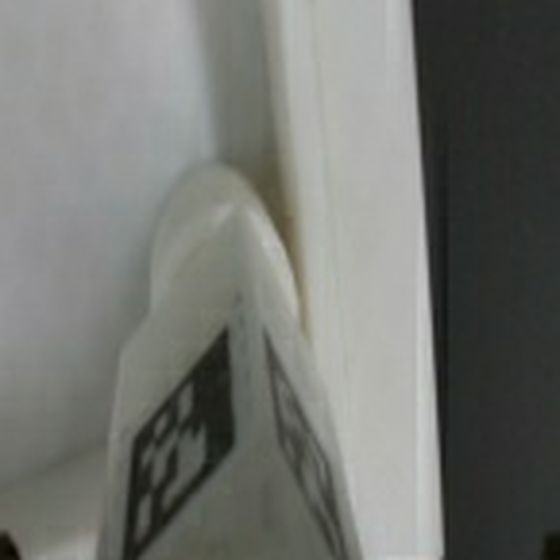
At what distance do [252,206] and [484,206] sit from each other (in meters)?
0.070

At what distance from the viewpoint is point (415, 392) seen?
144mm

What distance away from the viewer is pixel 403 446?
0.478 feet

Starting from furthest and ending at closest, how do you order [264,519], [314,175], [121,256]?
[121,256] → [314,175] → [264,519]

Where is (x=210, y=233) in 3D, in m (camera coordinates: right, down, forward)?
(-0.014, -0.005, 0.125)

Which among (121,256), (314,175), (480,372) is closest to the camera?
(314,175)

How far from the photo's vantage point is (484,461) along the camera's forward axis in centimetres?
18.4

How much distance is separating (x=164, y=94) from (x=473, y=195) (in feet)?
0.276

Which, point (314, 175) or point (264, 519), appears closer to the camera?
point (264, 519)

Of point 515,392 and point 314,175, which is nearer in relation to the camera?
point 314,175

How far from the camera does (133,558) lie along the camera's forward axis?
85 mm

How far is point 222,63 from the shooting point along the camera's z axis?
0.149 metres

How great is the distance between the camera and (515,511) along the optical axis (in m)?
0.188

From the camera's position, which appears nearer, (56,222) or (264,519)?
(264,519)

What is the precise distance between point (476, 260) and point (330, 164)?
61 mm

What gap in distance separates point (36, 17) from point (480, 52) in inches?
4.40

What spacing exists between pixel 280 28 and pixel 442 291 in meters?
0.072

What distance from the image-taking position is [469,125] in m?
0.166

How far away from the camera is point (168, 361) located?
0.108m

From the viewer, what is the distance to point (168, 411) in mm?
100

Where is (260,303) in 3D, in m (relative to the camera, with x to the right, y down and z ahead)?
(-0.003, 0.002, 0.103)

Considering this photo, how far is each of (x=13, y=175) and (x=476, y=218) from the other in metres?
0.121

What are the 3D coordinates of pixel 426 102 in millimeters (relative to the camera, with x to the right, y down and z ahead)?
(38, -26, 163)
